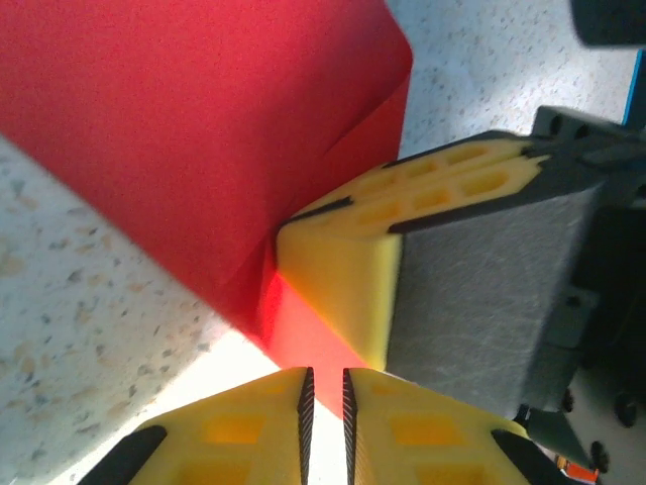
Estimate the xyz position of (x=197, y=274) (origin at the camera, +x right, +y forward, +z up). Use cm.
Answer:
(-3.0, 9.3, -0.8)

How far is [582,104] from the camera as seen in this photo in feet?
0.968

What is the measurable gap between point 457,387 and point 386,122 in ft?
0.268

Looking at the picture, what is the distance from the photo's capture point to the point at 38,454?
0.252 feet

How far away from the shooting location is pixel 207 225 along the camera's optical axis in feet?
0.300

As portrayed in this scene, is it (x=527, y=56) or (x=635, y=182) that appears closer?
(x=635, y=182)

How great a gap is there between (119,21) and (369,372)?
0.272 ft

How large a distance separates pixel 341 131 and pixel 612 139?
6.7 cm

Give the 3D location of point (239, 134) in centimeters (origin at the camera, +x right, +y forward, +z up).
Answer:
(-2.0, 9.2, 2.5)

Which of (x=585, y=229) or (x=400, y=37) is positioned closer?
(x=585, y=229)

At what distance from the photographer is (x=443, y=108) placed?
0.154m

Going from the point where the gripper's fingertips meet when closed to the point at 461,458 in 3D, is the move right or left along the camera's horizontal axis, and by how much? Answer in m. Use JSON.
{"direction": "right", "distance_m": 0.019}

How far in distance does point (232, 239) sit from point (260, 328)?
0.029 metres

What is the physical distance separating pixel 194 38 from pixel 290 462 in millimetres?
79

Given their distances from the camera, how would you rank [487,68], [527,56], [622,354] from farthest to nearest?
1. [527,56]
2. [487,68]
3. [622,354]

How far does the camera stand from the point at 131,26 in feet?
0.232

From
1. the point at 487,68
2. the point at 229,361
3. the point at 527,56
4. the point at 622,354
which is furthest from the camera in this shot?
the point at 527,56

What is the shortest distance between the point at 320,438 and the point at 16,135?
0.133 m

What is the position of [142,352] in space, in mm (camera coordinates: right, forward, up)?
(-40, 88, -25)

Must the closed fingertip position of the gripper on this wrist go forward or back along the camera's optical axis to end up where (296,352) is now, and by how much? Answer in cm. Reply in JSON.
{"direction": "forward", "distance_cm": 3.1}

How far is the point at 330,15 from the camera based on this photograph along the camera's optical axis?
102 millimetres

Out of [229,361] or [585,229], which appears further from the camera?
[229,361]

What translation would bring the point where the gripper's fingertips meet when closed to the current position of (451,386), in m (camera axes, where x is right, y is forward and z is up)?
(0.029, -0.002, 0.001)

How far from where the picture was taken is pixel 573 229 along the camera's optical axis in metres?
0.072

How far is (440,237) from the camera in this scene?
7.4cm

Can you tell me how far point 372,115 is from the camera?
12.2 cm

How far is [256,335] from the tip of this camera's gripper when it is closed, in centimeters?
2.8
